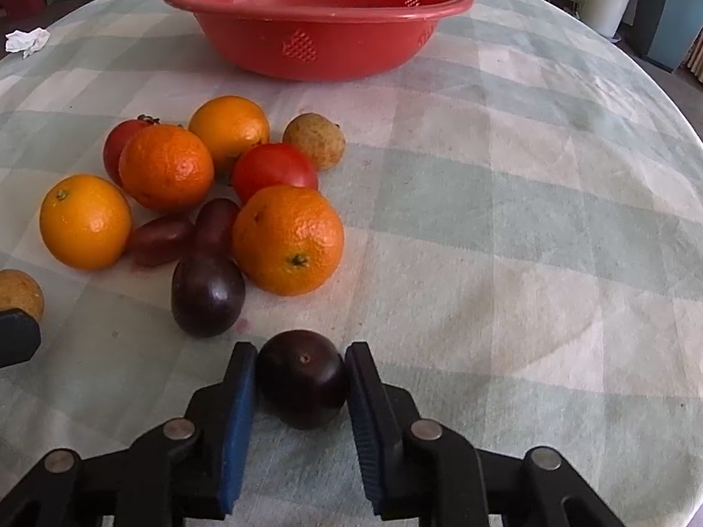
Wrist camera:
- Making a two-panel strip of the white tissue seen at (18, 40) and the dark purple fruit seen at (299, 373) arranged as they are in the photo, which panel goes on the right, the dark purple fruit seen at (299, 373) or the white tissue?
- the dark purple fruit
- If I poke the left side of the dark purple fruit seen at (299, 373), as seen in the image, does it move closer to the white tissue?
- no
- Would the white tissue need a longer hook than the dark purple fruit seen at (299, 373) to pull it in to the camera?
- yes
